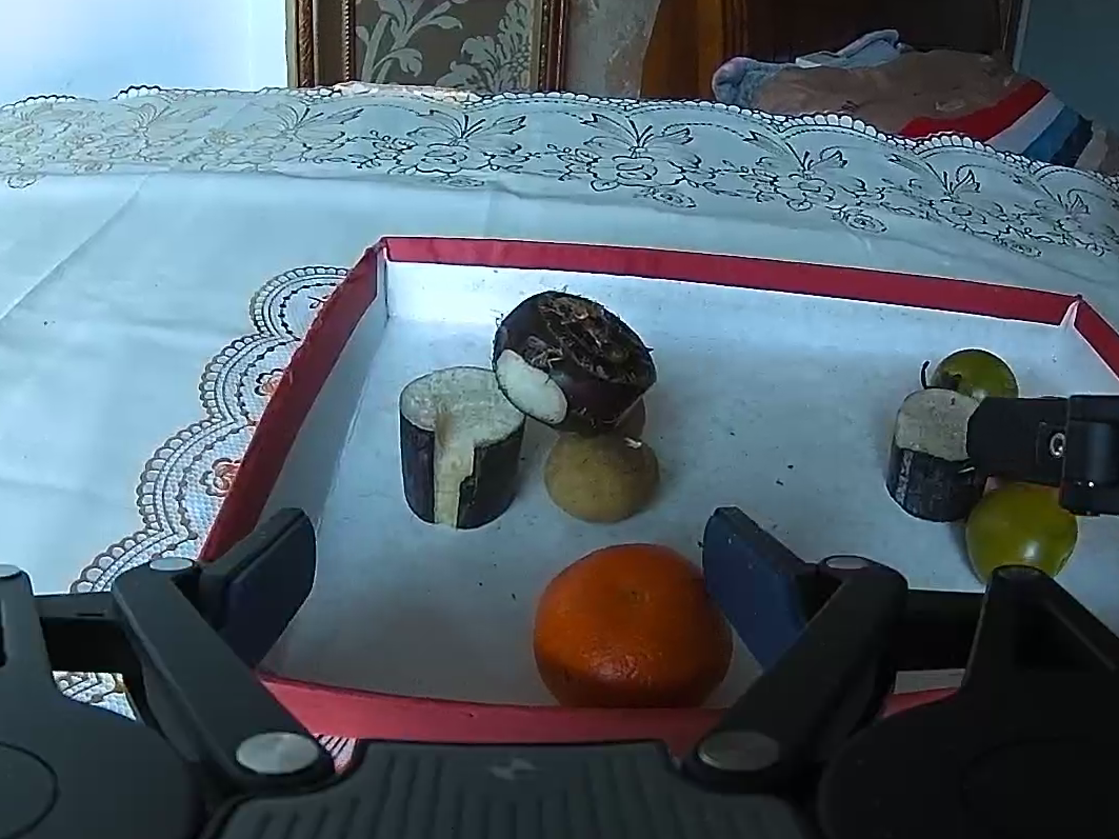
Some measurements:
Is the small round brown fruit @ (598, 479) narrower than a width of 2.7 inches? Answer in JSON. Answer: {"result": true}
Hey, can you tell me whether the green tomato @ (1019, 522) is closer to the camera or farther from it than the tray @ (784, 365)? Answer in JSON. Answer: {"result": "closer"}
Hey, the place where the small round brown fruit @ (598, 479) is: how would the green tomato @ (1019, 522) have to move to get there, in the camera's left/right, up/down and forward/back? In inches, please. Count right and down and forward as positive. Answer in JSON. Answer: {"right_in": -4.6, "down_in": -0.5, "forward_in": 1.0}
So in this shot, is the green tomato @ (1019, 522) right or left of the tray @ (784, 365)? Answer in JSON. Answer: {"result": "right"}
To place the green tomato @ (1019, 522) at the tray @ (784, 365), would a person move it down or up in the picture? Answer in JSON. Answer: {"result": "up"}
